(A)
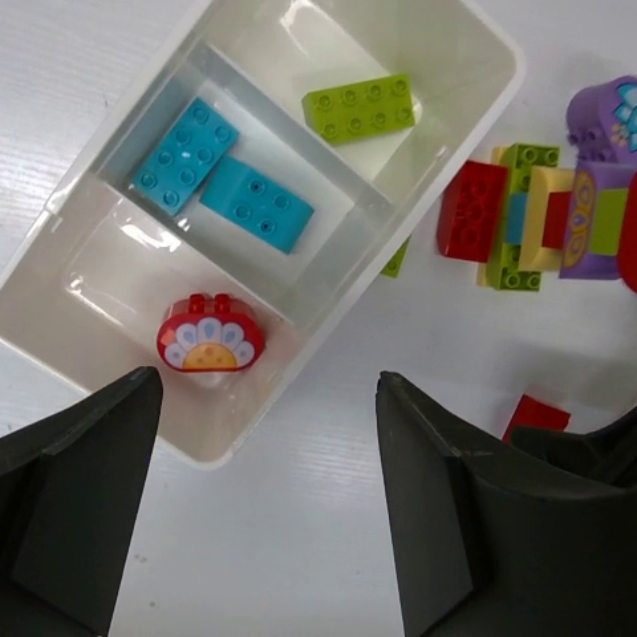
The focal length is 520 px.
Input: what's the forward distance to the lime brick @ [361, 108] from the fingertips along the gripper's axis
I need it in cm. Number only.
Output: 21.8
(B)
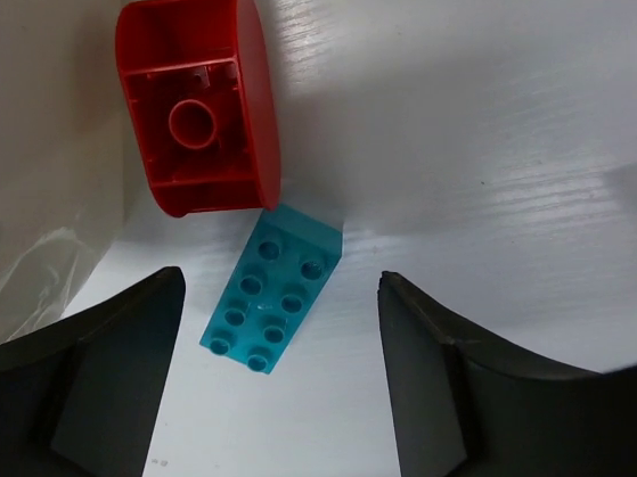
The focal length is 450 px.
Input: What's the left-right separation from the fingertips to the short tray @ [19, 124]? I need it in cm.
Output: left by 5.9
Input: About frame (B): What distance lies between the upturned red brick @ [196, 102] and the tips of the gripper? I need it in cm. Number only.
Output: 6.3
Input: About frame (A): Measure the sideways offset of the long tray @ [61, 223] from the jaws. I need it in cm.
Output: left by 10.4
